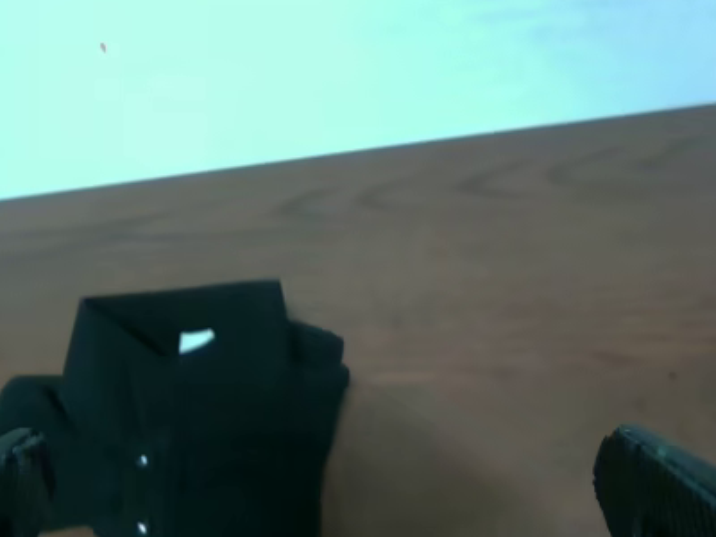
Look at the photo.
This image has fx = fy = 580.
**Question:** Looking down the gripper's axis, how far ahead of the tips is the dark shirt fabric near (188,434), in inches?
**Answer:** 8.1 inches

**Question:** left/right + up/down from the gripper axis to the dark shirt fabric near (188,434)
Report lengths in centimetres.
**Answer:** left: 8.7 centimetres, down: 19.1 centimetres

